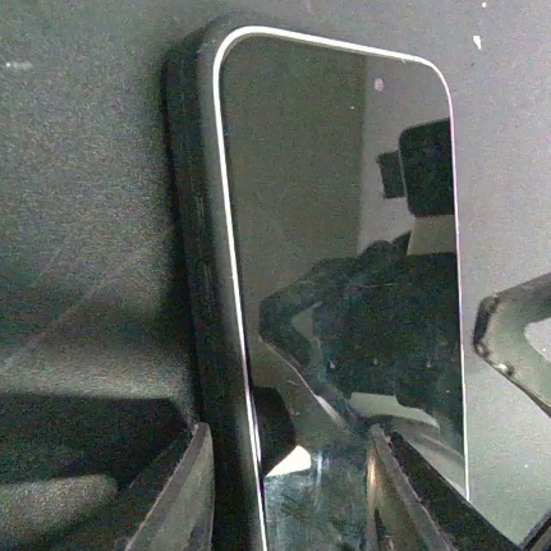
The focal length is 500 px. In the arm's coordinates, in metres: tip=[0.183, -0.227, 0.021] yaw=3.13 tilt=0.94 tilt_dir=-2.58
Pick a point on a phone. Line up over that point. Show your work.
Phone: at (312, 141)
Going straight down, the gripper lands at: (279, 456)
Error right in the picture ≈ 0.007 m
Error up in the picture ≈ 0.063 m
Picture right, in the arm's axes = (cos(yaw), sin(yaw)) = (cos(3.13), sin(3.13)) = (-1.000, 0.012)
Picture up, in the arm's axes = (-sin(yaw), cos(yaw)) = (-0.012, -1.000)
Move = error right * picture right + error up * picture up = 0.007 * (-1.000, 0.012) + 0.063 * (-0.012, -1.000) = (-0.008, -0.063) m
New position = tip + move = (0.183, -0.227) + (-0.008, -0.063) = (0.175, -0.290) m
Length of the move = sqrt((-0.008)^2 + (-0.063)^2) = 0.064 m
Lined up before moving (within 0.02 m)? 0.064 >= 0.02, so no
